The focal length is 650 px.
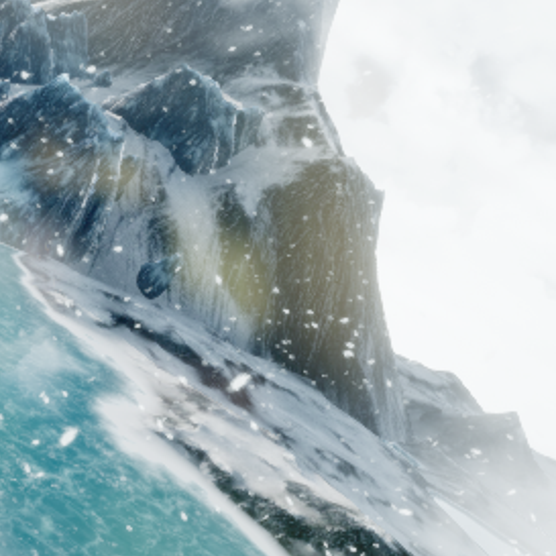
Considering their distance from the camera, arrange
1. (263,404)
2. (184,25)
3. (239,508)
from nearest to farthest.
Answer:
(239,508) → (263,404) → (184,25)

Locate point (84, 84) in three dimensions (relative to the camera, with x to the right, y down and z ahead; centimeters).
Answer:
(-1205, -1211, 3865)

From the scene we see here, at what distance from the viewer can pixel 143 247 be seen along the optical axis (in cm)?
2584

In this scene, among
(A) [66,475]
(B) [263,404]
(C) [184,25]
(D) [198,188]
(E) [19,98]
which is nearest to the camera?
(A) [66,475]

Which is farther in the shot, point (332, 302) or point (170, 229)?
point (332, 302)

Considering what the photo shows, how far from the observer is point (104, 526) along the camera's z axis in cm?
839

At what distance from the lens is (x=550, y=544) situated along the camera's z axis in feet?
97.3

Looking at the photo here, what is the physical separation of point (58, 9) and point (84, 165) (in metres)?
25.5

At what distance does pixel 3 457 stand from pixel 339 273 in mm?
25156

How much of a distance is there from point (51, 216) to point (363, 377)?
16.6 m

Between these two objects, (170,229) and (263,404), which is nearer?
(263,404)

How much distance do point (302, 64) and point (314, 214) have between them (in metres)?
17.5

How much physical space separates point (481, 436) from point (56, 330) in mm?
30797

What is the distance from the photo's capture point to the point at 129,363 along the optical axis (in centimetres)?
1574

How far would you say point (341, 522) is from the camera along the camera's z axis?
12379 mm

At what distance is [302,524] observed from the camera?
1175 centimetres

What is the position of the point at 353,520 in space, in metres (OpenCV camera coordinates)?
(1.23, 4.38, 12.57)

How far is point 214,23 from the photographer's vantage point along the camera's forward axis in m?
46.8

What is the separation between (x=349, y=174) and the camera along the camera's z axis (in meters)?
34.6

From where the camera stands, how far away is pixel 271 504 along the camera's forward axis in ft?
39.2

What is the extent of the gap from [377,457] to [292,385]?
15.5 feet

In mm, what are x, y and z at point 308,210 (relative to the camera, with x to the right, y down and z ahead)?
(1192, -3324, 32609)

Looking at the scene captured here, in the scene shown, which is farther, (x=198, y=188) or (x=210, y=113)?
(x=210, y=113)
